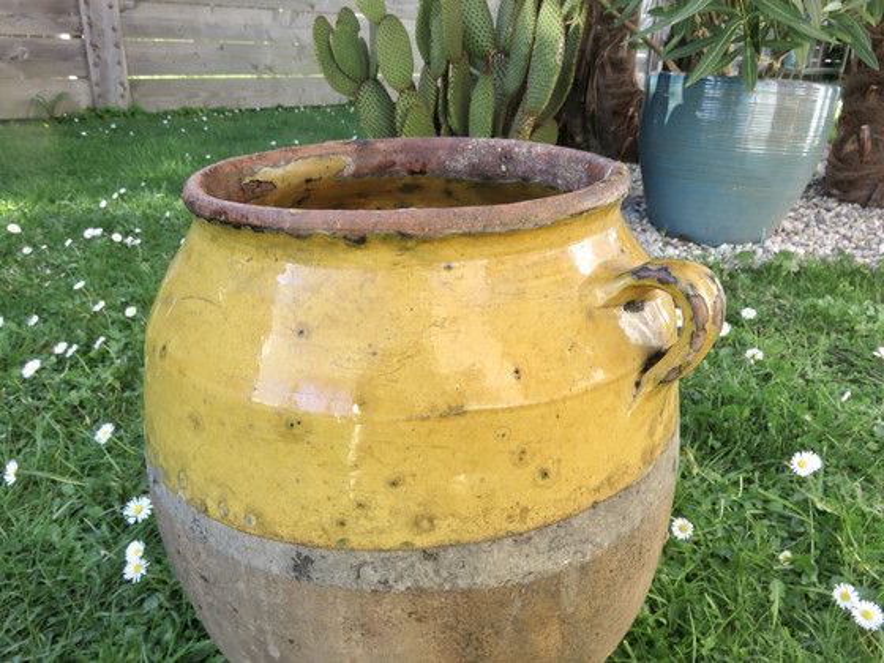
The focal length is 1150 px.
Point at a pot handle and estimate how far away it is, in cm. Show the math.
Location: (693, 311)
Edges: (671, 261), (679, 378)
Apparent size = sqrt((679 - 671)^2 + (378 - 261)^2) = 117 px
Actual size ≈ 6.1 cm
Distance = focal length * actual size / apparent size = 1150 * 6.1 / 117 = 60.0 cm
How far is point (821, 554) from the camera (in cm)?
78.6
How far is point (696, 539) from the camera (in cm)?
80.1
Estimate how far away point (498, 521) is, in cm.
58.3
